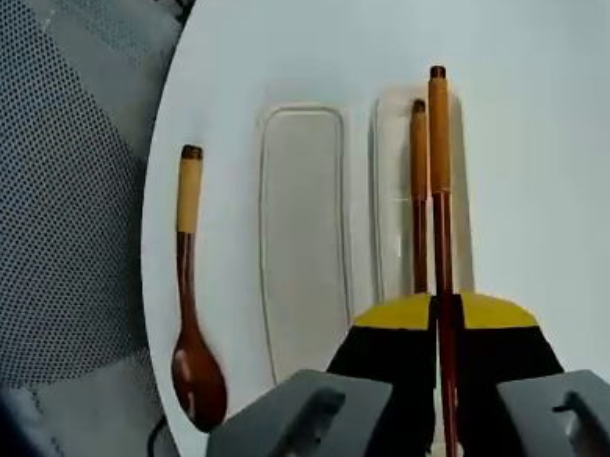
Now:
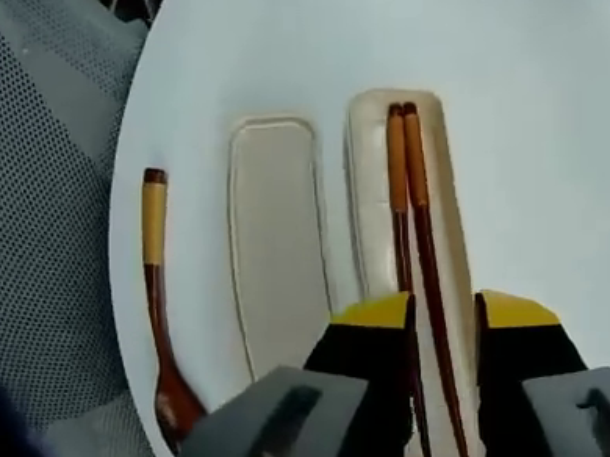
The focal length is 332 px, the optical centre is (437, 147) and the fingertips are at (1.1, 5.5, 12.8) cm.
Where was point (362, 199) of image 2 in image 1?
[383, 188]
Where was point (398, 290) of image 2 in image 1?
[414, 280]
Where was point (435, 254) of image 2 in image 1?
[450, 245]
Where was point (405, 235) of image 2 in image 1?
[423, 225]
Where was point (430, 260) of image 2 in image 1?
[444, 252]
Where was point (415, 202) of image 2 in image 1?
[434, 194]
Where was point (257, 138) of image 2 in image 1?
[289, 124]
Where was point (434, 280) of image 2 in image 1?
[446, 271]
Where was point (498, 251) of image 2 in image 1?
[506, 247]
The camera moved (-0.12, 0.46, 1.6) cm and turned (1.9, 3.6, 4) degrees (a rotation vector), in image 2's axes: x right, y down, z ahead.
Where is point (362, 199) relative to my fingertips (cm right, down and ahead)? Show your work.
In image 1: (383, 188)
Lens distortion: small
Corrected for the turn = (383, 188) rotated by (-1.9, -3.6, -4) degrees = (364, 204)
Parallax in y = 204 - 199 = 5 px, too small to triangulate
Depth by eye: about 17.3 cm
Right of the camera: about -4.1 cm
Down from the camera: about 2.8 cm
Offset = (right, down, depth) - fingertips = (-4.1, 2.8, 17.3) - (1.1, 5.5, 12.8) = (-5.2, -2.7, 4.5) cm
Between the fingers? no
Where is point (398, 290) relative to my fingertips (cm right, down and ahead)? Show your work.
In image 1: (414, 280)
Lens distortion: small
Corrected for the turn = (414, 280) rotated by (-1.9, -3.6, -4) degrees = (402, 296)
Parallax in y = 296 - 290 = 6 px, too small to triangulate
Depth by eye: about 15.9 cm
Right of the camera: about -2.1 cm
Down from the camera: about 7.4 cm
Offset = (right, down, depth) - fingertips = (-2.1, 7.4, 15.9) - (1.1, 5.5, 12.8) = (-3.2, 1.9, 3.1) cm
Between the fingers? no
